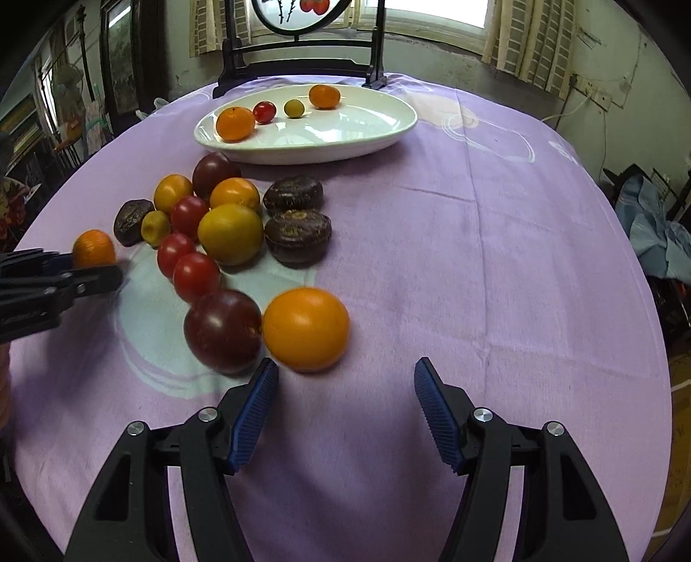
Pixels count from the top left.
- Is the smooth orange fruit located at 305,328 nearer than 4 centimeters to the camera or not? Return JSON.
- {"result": false}
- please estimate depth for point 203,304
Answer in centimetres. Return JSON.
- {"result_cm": 10.5}
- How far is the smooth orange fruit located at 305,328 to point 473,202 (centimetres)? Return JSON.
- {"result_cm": 18.7}
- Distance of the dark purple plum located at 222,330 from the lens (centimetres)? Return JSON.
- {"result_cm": 10.0}
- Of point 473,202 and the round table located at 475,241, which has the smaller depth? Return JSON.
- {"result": "round table located at 475,241"}
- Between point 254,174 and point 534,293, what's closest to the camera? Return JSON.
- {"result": "point 534,293"}
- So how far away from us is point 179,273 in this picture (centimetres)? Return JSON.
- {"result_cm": 12.3}
